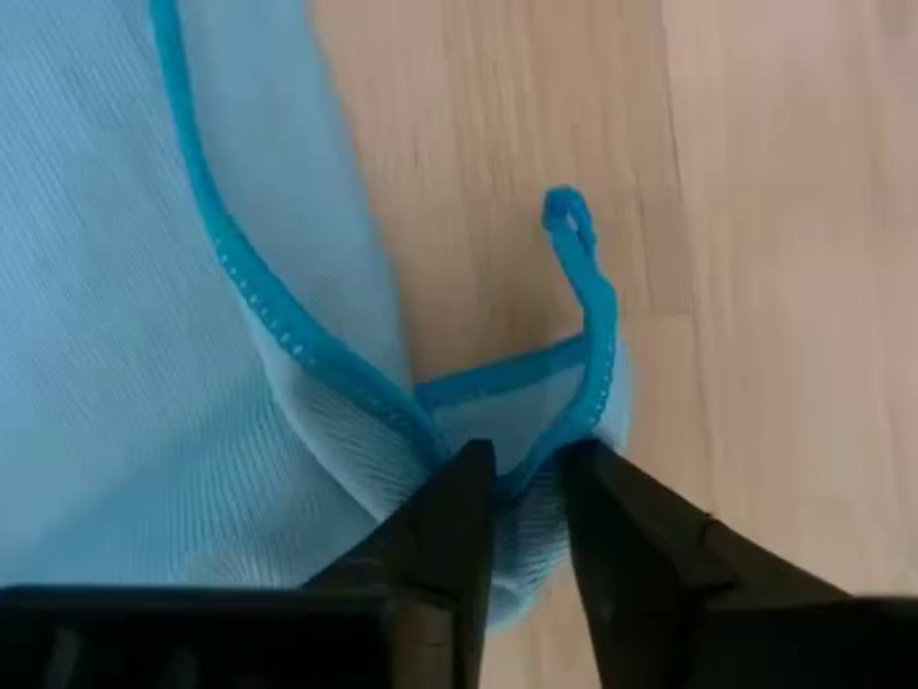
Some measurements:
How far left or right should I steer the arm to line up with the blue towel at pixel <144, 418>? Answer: Something like 0.069 m left.
